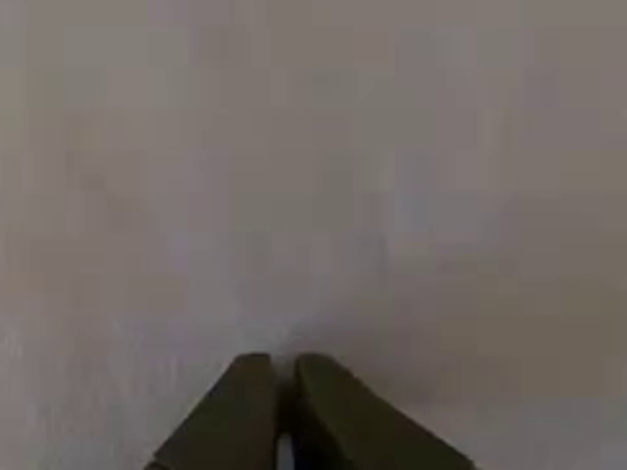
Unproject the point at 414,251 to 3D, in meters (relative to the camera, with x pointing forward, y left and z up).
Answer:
(0.112, -0.013, -0.002)

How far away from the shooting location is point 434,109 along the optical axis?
0.113 meters

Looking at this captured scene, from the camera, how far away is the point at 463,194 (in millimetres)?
114

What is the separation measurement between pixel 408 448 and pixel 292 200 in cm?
4.0

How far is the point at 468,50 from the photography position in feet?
0.377

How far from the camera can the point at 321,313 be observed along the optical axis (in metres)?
0.110

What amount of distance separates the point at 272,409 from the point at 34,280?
0.036 m

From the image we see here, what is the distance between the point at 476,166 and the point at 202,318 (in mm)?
41

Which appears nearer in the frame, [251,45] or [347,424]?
[347,424]

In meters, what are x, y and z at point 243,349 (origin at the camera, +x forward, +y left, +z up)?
(0.108, 0.009, -0.015)

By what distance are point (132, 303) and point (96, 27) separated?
36 mm

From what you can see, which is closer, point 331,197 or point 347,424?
point 347,424

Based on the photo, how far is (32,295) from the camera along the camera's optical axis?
103mm

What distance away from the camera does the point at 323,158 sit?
110 mm

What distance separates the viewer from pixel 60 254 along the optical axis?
4.08 inches

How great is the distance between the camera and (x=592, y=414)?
0.377 feet

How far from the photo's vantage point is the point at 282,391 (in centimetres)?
10.0

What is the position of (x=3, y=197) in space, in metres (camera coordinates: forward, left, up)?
(0.102, 0.040, 0.005)

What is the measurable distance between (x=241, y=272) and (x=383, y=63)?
1.31 inches

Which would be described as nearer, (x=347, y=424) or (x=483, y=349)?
(x=347, y=424)
